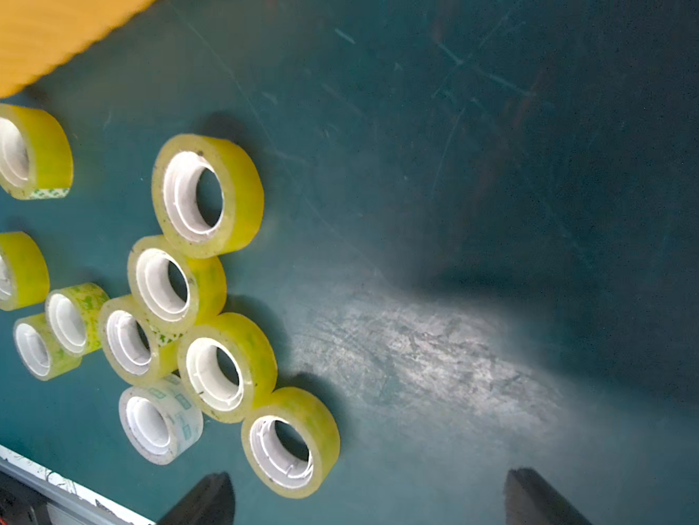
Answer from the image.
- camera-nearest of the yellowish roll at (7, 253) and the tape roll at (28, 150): The tape roll
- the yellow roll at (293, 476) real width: 0.05 metres
